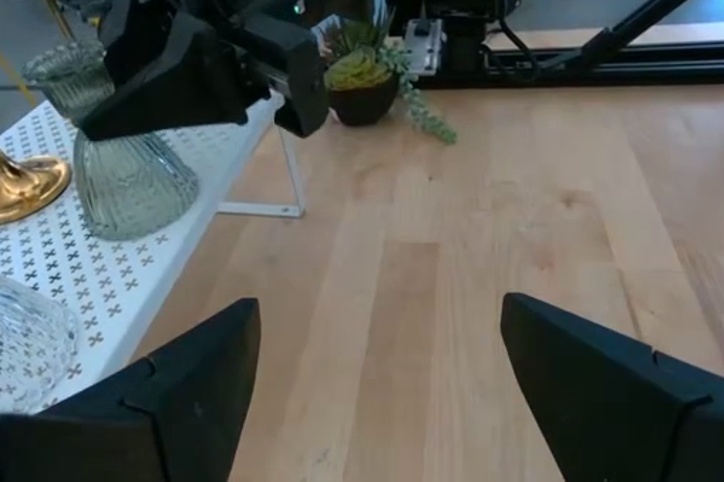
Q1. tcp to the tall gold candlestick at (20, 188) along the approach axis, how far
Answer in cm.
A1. About 17.8 centimetres.

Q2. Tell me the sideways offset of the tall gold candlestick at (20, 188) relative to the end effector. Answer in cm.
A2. 20.6 centimetres left.

